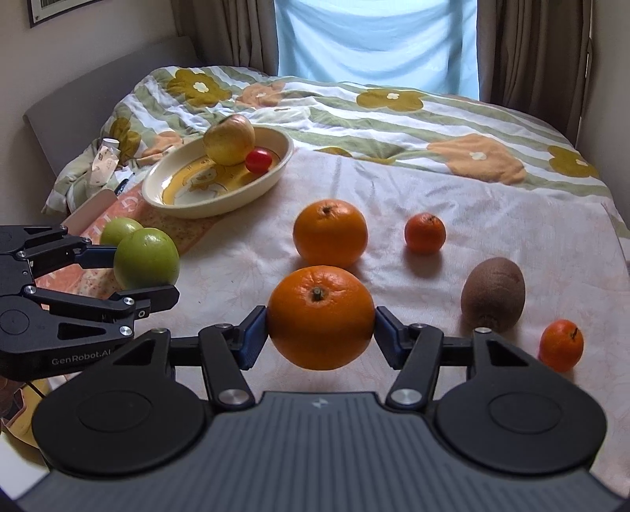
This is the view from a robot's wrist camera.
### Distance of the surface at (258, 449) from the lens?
~1.7 in

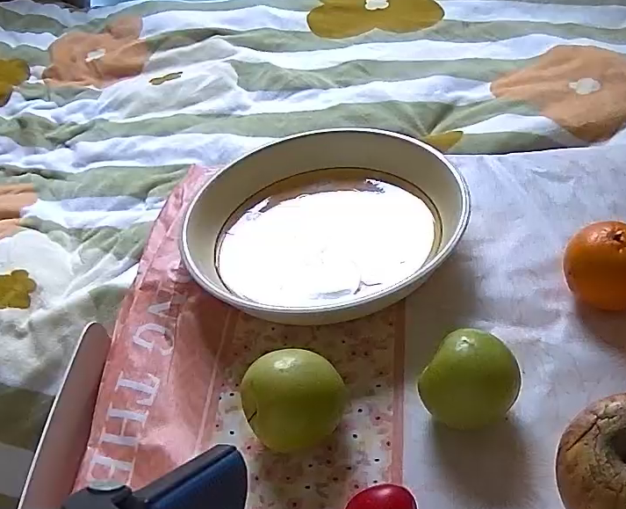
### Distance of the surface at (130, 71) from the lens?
~47.9 in

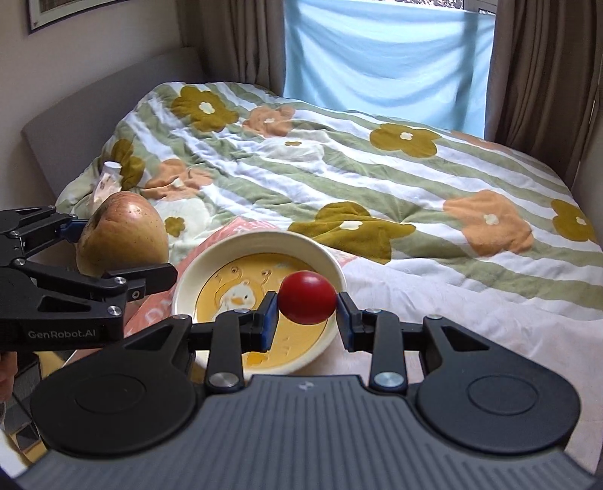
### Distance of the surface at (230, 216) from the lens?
~29.8 in

